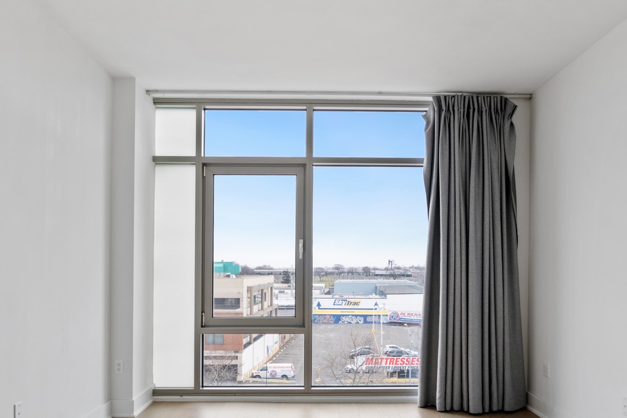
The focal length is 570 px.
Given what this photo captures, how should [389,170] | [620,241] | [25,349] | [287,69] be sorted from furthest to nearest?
[389,170], [287,69], [620,241], [25,349]

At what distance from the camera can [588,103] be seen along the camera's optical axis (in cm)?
382

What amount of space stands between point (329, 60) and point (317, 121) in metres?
0.97

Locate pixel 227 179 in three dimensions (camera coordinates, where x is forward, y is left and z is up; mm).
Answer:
(4835, 737, 238)

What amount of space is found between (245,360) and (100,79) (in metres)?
2.49

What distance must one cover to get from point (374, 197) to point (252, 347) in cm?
166

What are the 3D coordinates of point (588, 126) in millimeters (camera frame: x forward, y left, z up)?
(3805, -1771, 516)

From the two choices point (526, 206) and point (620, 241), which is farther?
point (526, 206)

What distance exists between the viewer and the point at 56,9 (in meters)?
3.21

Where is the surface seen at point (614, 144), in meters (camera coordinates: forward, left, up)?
(3.48, -1.77, 0.37)

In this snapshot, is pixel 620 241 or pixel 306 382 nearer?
pixel 620 241

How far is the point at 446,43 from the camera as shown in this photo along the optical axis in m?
3.74

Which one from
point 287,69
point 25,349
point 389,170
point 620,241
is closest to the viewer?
point 25,349

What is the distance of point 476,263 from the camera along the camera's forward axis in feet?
14.8

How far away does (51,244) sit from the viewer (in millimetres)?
3185

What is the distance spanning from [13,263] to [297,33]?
208 centimetres

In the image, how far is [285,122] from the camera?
193 inches

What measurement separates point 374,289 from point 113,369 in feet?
7.24

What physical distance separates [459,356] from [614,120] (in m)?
2.02

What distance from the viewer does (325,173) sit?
488cm

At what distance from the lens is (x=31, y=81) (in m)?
3.04

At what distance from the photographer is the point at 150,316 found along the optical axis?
15.0 feet
